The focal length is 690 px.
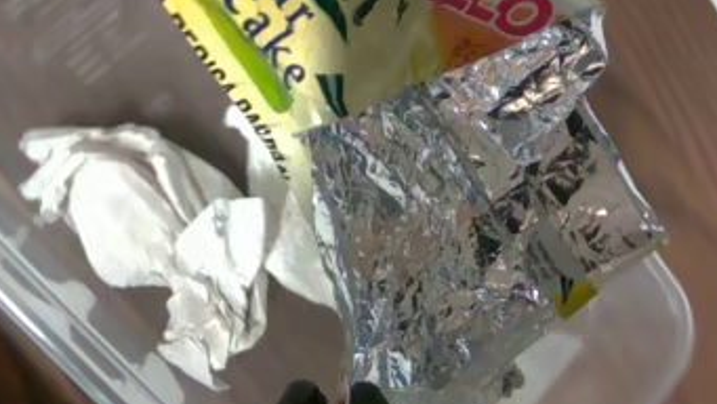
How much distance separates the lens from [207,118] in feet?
0.822

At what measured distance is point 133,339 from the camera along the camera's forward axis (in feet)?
0.794

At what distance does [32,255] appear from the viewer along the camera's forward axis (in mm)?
230

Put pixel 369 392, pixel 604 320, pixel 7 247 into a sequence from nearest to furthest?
pixel 369 392
pixel 7 247
pixel 604 320

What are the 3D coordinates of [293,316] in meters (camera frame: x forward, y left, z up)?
(0.262, 0.025, -0.044)

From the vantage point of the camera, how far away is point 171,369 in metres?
0.247

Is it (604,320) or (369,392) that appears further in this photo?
(604,320)

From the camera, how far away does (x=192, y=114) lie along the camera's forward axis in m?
0.249

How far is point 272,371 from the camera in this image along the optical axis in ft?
0.852

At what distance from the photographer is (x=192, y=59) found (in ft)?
0.818

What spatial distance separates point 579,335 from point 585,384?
0.021 m

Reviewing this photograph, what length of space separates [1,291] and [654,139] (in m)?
0.281

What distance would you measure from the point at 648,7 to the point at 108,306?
27.0cm

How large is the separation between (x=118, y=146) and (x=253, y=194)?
5.1 centimetres

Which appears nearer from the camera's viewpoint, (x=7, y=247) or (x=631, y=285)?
(x=7, y=247)

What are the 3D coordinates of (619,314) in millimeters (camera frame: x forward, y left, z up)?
(314, -117, -50)

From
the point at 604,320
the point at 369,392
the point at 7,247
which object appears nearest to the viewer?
the point at 369,392

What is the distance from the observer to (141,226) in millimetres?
220

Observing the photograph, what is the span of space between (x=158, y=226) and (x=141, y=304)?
0.040 metres

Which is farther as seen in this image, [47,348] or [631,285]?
[631,285]

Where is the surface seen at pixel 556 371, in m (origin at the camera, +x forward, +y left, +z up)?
(0.303, -0.085, -0.073)

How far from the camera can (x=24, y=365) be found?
23.0 cm
